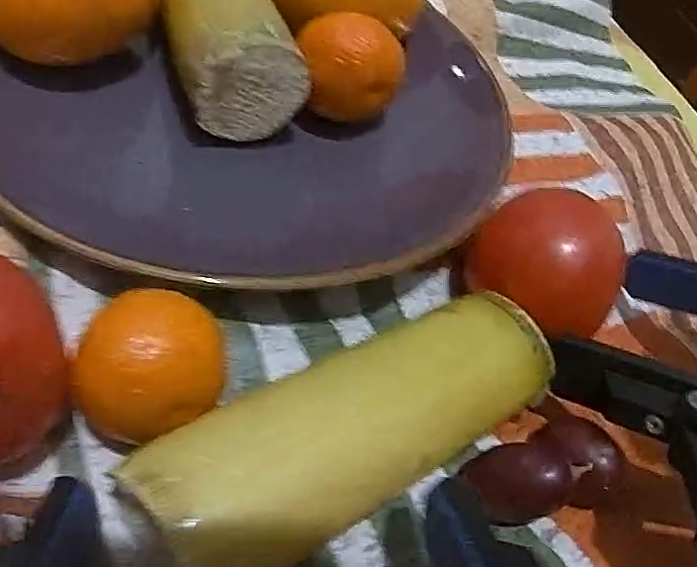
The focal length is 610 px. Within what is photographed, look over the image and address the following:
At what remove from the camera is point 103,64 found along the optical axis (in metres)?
0.185

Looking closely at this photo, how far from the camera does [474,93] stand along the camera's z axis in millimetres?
218

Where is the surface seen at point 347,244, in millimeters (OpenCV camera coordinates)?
(0, -10, 161)

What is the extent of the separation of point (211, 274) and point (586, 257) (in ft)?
0.321

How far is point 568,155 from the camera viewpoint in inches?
9.35

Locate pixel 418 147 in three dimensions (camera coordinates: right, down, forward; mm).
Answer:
(24, -46, 203)

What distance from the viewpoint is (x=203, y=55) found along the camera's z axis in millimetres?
160

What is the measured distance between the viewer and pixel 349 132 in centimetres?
20.2

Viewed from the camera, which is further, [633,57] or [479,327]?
[633,57]

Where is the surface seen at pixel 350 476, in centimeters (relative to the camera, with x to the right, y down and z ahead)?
(0.1, 3.7, 11.3)

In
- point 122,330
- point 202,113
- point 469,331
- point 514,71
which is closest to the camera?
point 122,330

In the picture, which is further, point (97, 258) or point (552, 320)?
point (552, 320)

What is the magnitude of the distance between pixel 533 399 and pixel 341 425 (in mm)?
59

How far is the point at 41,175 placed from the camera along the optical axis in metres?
0.146

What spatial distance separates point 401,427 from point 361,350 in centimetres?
2.2

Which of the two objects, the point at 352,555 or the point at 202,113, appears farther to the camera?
the point at 202,113

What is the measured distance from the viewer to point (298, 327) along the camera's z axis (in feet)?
0.515

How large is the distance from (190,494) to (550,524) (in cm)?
8.9

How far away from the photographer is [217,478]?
103mm

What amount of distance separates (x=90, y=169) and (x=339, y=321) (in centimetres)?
8.1

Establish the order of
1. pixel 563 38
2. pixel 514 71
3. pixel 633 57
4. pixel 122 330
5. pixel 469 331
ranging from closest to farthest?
pixel 122 330 → pixel 469 331 → pixel 514 71 → pixel 563 38 → pixel 633 57

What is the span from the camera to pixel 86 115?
17.1 centimetres
